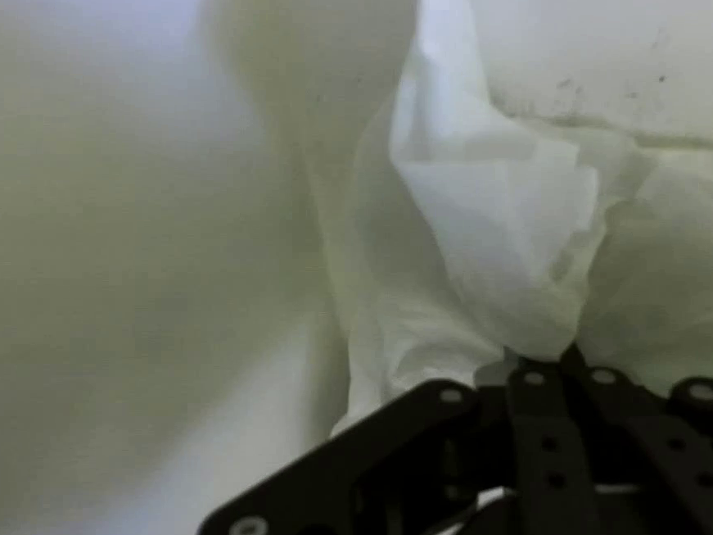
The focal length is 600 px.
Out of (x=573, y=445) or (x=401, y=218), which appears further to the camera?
(x=401, y=218)

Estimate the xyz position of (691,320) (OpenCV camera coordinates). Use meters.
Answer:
(0.082, 0.013, 0.139)

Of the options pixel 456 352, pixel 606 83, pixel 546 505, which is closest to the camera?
pixel 546 505

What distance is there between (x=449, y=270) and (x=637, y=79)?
62 mm

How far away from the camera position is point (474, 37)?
13.9 cm

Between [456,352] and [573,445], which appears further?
[456,352]

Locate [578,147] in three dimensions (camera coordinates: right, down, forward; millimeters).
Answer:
(52, -29, 137)

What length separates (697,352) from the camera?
0.465 feet

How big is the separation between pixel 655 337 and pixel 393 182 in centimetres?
7.8

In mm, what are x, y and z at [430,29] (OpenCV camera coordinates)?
(17, -54, 137)

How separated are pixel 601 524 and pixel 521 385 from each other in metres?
0.05

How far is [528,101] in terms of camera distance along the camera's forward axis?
141 mm

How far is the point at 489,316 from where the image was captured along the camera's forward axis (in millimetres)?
145

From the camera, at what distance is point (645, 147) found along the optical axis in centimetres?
13.5

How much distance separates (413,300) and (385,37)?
6.9cm

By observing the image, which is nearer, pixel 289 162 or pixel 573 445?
pixel 573 445

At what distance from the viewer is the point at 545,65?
0.446ft

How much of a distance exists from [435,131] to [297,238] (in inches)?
2.39

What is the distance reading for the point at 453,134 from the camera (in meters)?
0.14

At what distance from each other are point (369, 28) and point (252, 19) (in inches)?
1.19

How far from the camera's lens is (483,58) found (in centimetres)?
14.1

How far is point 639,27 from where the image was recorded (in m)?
0.12

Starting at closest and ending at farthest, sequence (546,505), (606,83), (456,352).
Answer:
(546,505)
(606,83)
(456,352)
